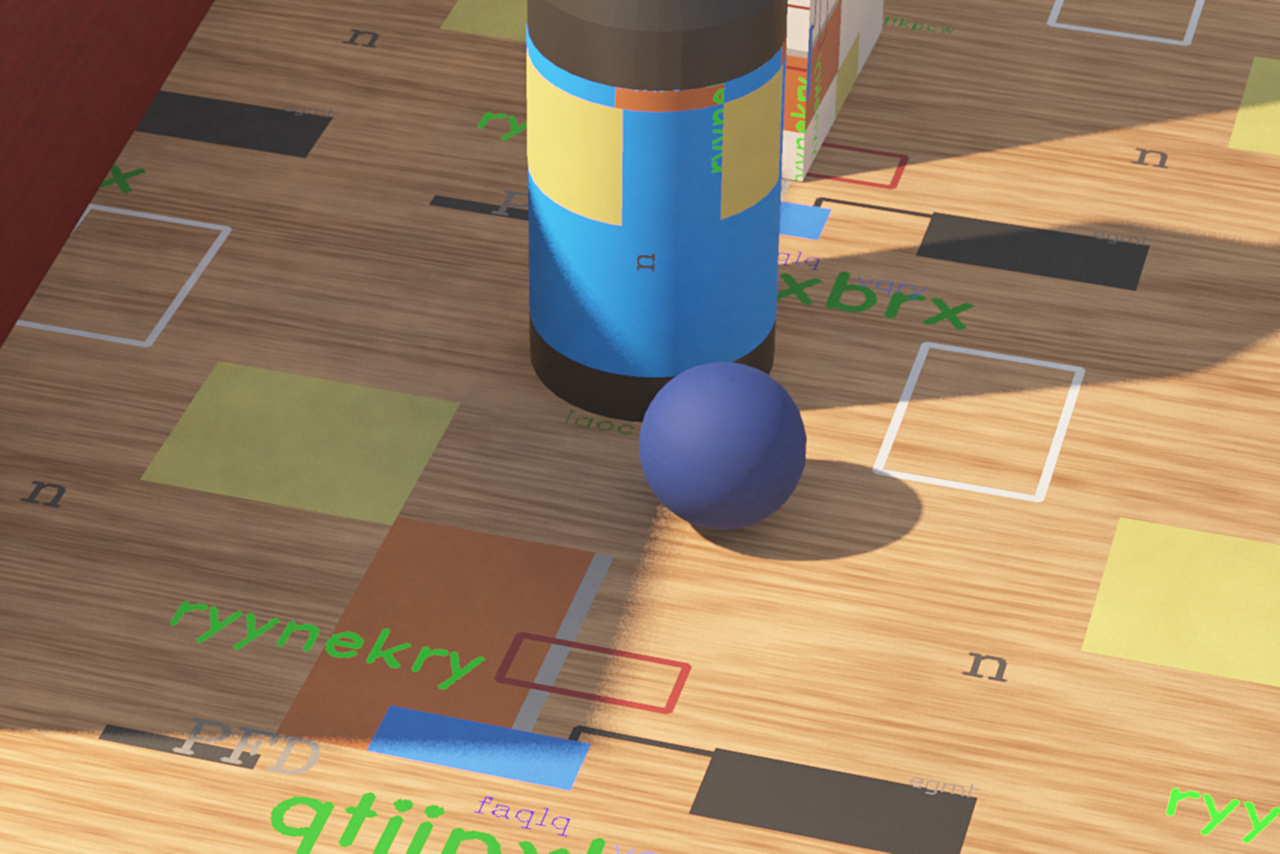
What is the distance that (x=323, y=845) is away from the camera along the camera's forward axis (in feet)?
2.756

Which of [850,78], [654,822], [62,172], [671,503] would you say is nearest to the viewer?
[654,822]

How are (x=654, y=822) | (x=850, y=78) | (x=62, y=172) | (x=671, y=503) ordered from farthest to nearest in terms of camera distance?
(x=850, y=78), (x=62, y=172), (x=671, y=503), (x=654, y=822)

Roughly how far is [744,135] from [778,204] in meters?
0.038

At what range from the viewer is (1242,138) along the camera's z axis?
1.100 metres

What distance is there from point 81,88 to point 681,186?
0.671 feet

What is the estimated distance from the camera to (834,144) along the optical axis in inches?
43.08

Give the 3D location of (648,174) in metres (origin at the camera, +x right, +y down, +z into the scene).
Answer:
(0.002, -0.064, 0.932)

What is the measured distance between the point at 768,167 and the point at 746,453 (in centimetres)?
8.4

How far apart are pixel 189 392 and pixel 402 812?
18.1 centimetres

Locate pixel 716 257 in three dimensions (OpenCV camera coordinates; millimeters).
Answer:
(20, -44, 951)

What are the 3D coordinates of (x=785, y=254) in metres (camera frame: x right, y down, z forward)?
(0.042, -0.049, 1.045)

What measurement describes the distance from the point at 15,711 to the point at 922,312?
0.946 feet

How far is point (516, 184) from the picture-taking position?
1.074m

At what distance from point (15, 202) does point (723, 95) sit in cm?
20.8

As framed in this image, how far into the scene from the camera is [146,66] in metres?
1.100

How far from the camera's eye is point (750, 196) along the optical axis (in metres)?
0.948

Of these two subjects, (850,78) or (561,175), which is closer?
(561,175)

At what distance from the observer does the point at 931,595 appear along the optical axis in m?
0.918

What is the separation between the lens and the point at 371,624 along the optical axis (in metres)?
0.906

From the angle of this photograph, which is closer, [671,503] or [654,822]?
[654,822]

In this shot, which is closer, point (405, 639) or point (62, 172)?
point (405, 639)

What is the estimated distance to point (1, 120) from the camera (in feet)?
3.215
